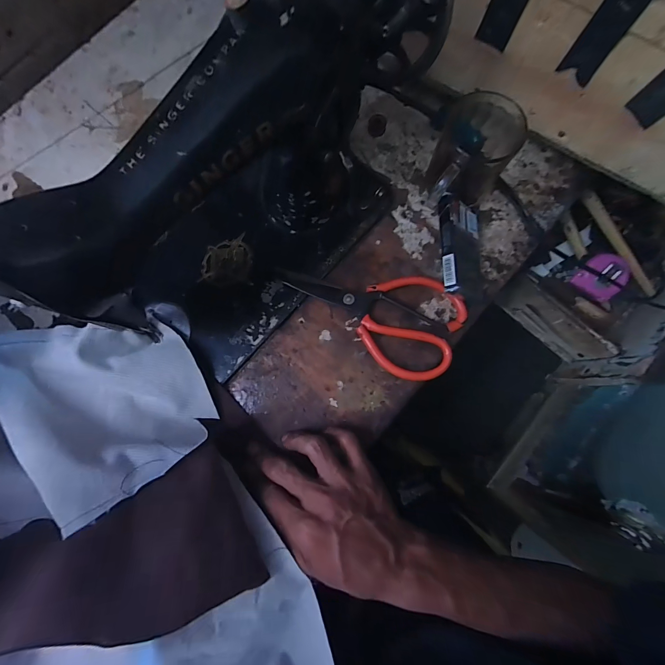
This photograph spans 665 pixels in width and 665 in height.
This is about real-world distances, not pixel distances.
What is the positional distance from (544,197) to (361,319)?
9.77 inches

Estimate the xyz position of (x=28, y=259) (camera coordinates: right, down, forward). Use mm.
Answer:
(-157, -38, 170)

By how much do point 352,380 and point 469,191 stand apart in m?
0.23

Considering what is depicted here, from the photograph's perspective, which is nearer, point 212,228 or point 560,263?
point 212,228

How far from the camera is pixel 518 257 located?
0.35 meters

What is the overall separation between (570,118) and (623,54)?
2.28 inches

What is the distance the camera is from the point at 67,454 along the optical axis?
0.26 metres

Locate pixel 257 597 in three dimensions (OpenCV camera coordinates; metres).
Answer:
(-0.061, 0.214, 0.266)

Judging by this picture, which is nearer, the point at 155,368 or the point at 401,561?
the point at 401,561

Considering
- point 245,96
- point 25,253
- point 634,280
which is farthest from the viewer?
point 634,280

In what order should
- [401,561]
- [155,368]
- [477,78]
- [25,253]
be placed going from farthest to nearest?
[477,78]
[155,368]
[401,561]
[25,253]

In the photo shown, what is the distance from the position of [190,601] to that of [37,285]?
0.22 meters

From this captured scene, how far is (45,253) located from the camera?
0.573 ft

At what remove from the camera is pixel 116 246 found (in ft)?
0.67

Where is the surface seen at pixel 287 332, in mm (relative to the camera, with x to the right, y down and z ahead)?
(-48, 0, 349)

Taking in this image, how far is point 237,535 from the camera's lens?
0.26 metres

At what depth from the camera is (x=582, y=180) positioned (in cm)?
37.3

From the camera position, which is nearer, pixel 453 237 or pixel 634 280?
pixel 453 237

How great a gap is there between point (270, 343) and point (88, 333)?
164mm

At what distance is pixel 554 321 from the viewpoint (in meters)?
0.43

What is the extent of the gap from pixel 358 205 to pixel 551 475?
1.980 ft

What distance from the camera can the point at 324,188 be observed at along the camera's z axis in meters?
0.33

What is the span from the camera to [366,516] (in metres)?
0.27
